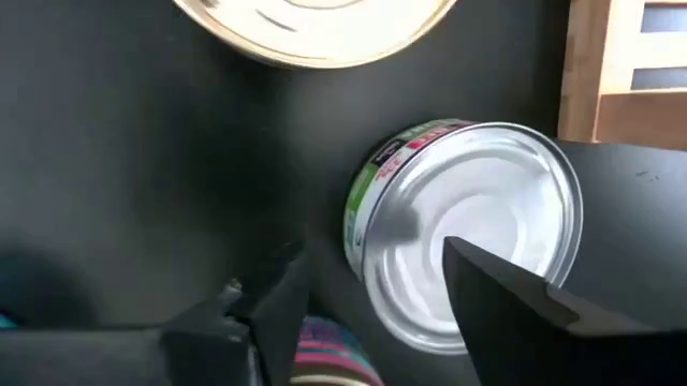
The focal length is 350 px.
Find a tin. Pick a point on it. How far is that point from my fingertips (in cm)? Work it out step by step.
Where the fingertips would meet: pixel (375, 251), depth ≈ 10.9 cm
Tin: pixel (466, 180), depth ≈ 11.1 cm
Ahead = object depth − fingertip depth = 11.1 − 10.9 = 0.2 cm
Right of the fingertips ≈ 2.9 cm
Down from the fingertips ≈ -2.2 cm
Distance = √(ahead² + right² + down²) = √(0.2² + 2.9² + (-2.2)²) = 3.6 cm
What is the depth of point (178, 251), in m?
0.130
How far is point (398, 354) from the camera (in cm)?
16.4
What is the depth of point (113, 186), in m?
0.119
